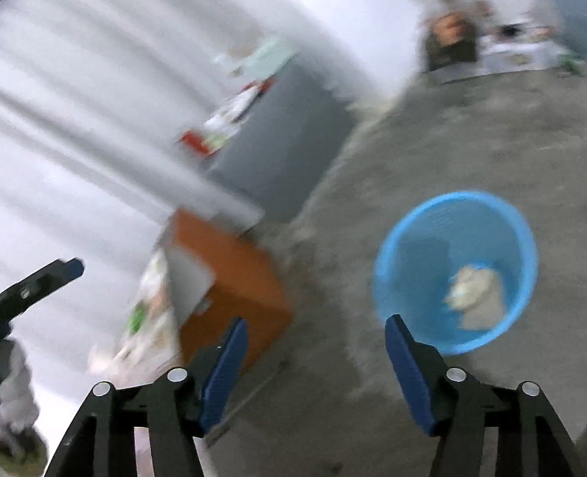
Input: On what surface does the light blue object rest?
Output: A grey floor
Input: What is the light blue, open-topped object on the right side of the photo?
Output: A basin or tub
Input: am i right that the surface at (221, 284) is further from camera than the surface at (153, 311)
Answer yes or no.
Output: yes
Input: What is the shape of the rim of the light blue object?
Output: Round
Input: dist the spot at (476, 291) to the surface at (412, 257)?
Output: about 17.0 cm
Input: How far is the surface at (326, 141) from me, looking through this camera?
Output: about 105.5 cm
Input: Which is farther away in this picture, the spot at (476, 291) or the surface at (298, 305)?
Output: the surface at (298, 305)
